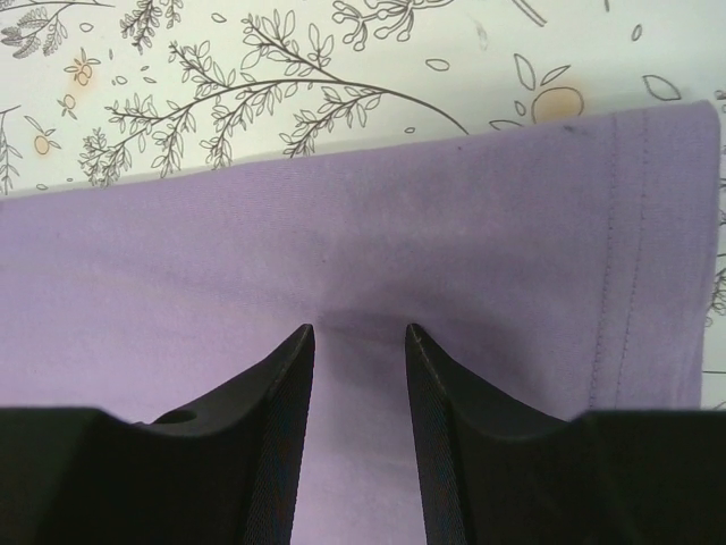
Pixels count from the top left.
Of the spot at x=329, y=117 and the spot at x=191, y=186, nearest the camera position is the spot at x=329, y=117.
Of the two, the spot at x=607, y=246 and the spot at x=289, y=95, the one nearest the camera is the spot at x=607, y=246.
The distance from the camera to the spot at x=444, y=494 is 7.8 centimetres.
